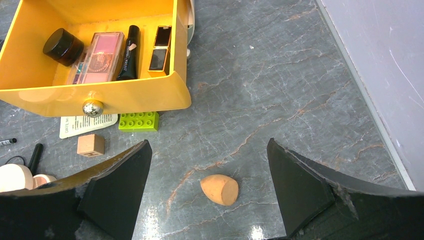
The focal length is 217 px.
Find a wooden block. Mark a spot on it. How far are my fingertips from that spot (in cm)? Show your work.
Where the fingertips would meet: pixel (208, 145), depth ≈ 15.0 cm
Wooden block: pixel (91, 145), depth ≈ 35.0 cm
Forward = object depth − fingertip depth = 35.0 − 15.0 = 20.0 cm
Right of the fingertips ≈ -19.4 cm
Down from the fingertips ≈ 2.3 cm
Total distance = √(forward² + right² + down²) = √(20.0² + (-19.4)² + 2.3²) = 28.0 cm
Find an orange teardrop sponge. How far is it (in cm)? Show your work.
Position in the image: (220, 189)
Edge pixels: (200, 184), (238, 193)
Size in the image = √((238 − 200)² + (193 − 184)²) = 39 px
Real size ≈ 5.6 cm
Distance = focal length × real size / size in the image = 217 × 5.6 / 39 = 31.2 cm
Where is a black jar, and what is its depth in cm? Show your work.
Position in the image: (63, 46)
Edge pixels: (55, 60), (72, 34)
Size in the image = √((72 − 55)² + (60 − 34)²) = 31 px
Real size ≈ 4.3 cm
Distance = focal length × real size / size in the image = 217 × 4.3 / 31 = 30.1 cm
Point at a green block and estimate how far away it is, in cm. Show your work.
Position in the image: (139, 121)
Edge pixels: (119, 121), (158, 121)
Size in the image = 158 − 119 = 39 px
Real size ≈ 6.7 cm
Distance = focal length × real size / size in the image = 217 × 6.7 / 39 = 37.3 cm
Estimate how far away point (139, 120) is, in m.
0.367
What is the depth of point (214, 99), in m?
0.386
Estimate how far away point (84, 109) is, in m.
0.250
